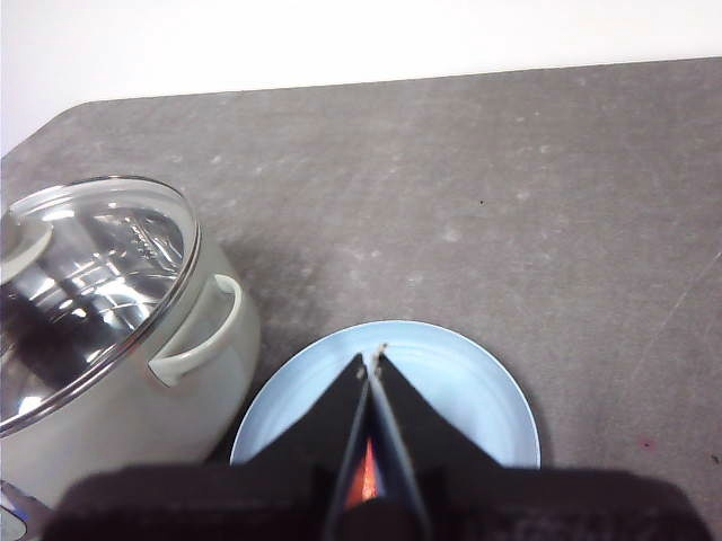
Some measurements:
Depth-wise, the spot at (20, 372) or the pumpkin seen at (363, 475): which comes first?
the pumpkin seen at (363, 475)
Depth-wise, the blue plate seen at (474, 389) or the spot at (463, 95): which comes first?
the blue plate seen at (474, 389)
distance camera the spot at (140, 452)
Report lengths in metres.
0.306 metres
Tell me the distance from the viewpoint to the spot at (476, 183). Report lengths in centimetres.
54.1 centimetres
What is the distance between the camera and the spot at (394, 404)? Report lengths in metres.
0.100 metres
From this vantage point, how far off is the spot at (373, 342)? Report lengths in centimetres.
40.1 centimetres
